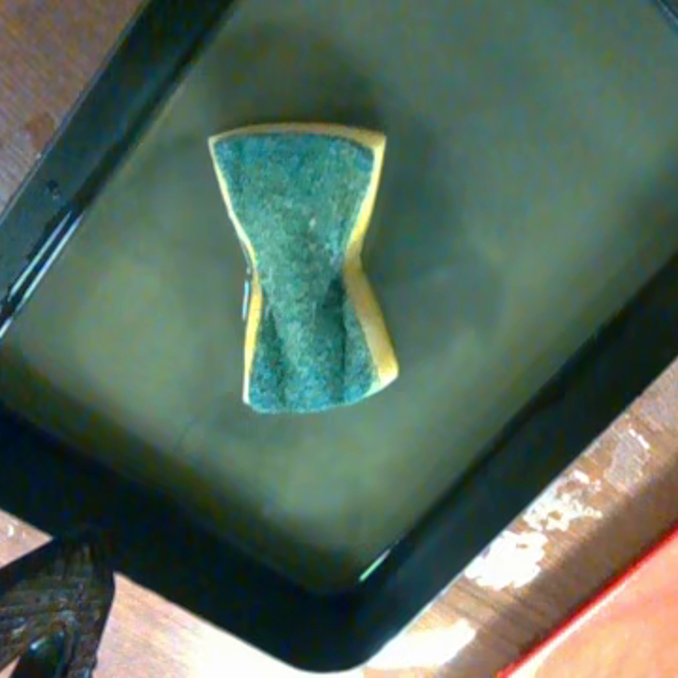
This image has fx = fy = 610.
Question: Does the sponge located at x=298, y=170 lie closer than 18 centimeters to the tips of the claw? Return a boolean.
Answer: True

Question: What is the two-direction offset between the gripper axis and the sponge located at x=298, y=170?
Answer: Left: 3.4 centimeters; up: 3.8 centimeters

